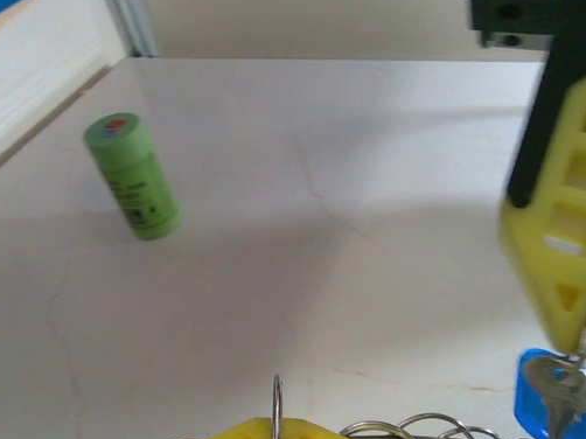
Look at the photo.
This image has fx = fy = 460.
Query: If the green cylinder located at x=118, y=140 stays put and the blue key located at x=530, y=411 is nudged so they separate, which way is the blue key located at x=530, y=411 nudged, left or right, as the camera sees it?
Result: Right
Query: For a loop over y counting down from height-1 in top-left-origin pixel coordinates, which is reached first, the blue key located at x=530, y=411 or the green cylinder located at x=118, y=140?
Result: The blue key
Query: If a scanner read the photo column by column starting from the left, which would it reach first: the blue key located at x=530, y=411 or the green cylinder located at x=118, y=140?
Result: The green cylinder
Query: First claim: the green cylinder located at x=118, y=140 is not nearer the camera than the blue key located at x=530, y=411. Second claim: the blue key located at x=530, y=411 is not nearer the camera than the green cylinder located at x=118, y=140. Which is mistaken, the second claim or the first claim?
Result: The second claim
Query: If the image is covered over from the top downward, is the green cylinder located at x=118, y=140 hidden before the blue key located at x=530, y=411?
Result: Yes
